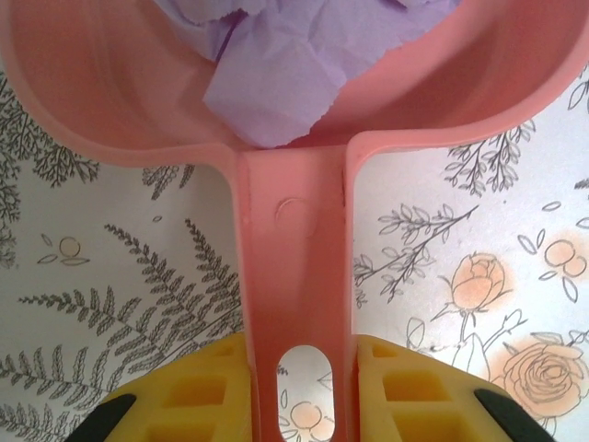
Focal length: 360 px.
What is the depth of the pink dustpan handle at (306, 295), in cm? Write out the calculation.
True span ≈ 2.3 cm
Endpoints: (243, 300), (350, 293)
Span in pixels = √((350 - 243)² + (300 - 293)²) = 107 px
Depth = focal length × true span / span in pixels = 360 × 2.3 / 107 = 7.7 cm
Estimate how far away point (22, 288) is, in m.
0.126
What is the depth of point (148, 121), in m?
0.108
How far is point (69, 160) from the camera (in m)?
0.119
